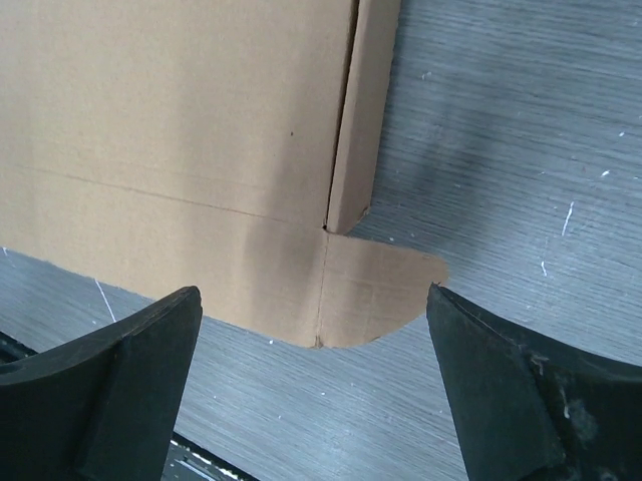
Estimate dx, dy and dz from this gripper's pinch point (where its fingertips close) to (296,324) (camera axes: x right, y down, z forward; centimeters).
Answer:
(-0.7, 1.9, 3.2)

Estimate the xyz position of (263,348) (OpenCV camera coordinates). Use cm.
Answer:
(-3.6, 7.2, 27.5)

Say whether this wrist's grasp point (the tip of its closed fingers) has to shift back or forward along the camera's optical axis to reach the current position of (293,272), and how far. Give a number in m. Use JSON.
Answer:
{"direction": "forward", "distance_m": 0.024}

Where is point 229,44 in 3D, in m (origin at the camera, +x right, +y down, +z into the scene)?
(-0.035, -0.081, 0.157)

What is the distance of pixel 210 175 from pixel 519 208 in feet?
0.490

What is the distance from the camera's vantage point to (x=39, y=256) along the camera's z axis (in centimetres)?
23.3

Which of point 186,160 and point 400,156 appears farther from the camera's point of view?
point 400,156

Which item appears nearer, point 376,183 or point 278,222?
point 278,222

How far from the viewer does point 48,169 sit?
21.1 centimetres

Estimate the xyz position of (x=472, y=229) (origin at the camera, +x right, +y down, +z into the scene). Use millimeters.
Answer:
(82, -8, 204)

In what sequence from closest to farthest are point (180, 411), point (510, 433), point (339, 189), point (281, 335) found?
point (510, 433) → point (339, 189) → point (281, 335) → point (180, 411)

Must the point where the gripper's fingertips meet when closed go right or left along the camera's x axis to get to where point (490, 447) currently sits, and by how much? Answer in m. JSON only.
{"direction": "right", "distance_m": 0.045}

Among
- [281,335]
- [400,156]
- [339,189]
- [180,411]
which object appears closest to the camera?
[339,189]

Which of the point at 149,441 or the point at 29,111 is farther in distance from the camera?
the point at 29,111

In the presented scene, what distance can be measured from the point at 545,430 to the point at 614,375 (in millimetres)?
17

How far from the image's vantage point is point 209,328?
288 mm

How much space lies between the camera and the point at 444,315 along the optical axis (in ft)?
0.420

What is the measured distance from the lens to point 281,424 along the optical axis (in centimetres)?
28.8

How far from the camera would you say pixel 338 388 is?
261mm

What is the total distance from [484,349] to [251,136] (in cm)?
11.8

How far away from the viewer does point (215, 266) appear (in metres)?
0.187

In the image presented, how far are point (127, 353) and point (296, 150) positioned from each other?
0.322ft

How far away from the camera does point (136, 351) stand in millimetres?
98

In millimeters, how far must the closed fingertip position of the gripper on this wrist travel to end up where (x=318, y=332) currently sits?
37

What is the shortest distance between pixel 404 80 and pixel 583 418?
17.4 cm

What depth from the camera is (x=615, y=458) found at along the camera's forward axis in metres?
0.059
